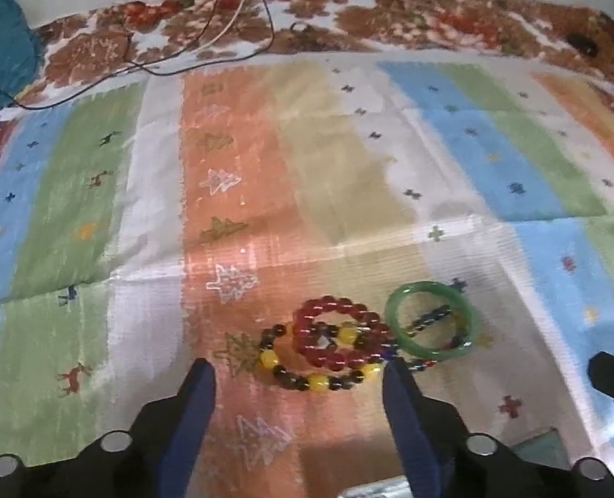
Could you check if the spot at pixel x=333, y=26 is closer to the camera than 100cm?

yes

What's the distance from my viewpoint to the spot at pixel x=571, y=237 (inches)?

14.5in

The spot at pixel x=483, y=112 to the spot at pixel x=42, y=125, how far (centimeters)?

66.7cm

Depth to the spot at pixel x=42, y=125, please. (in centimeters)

49.4cm

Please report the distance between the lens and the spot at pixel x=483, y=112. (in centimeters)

52.8cm

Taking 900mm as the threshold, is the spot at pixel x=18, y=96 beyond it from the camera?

no

